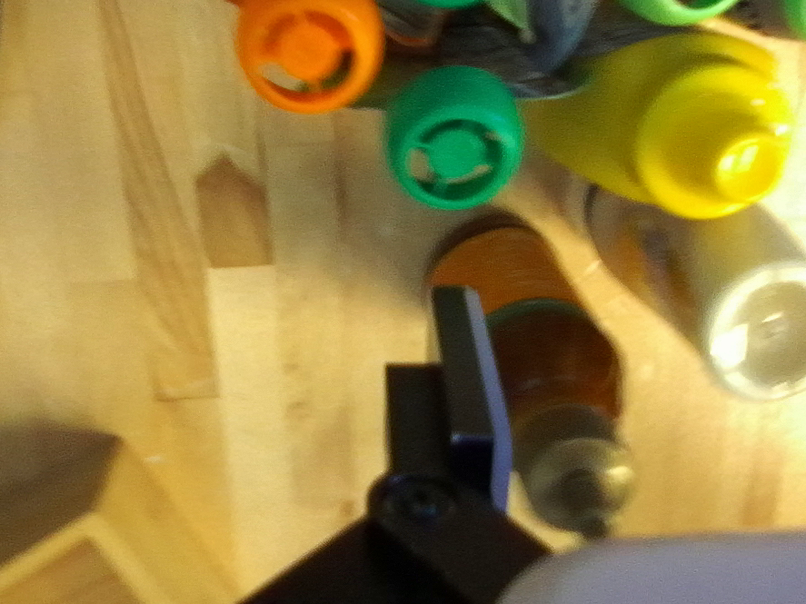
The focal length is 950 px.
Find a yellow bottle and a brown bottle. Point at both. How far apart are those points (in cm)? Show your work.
Yellow bottle: pixel (674, 127), depth ~ 23.7 cm
Brown bottle: pixel (559, 365), depth ~ 28.3 cm
Offset in the image plane ~ 6.7 cm
Depth offset = 28.3 - 23.7 = 4.6 cm
Total distance = sqrt(offset in the image plane**2 + depth offset**2) = sqrt(6.7**2 + 4.6**2) = 8.1 cm
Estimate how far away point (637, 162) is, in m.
0.245
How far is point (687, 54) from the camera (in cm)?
24.6
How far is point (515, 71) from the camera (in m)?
0.233
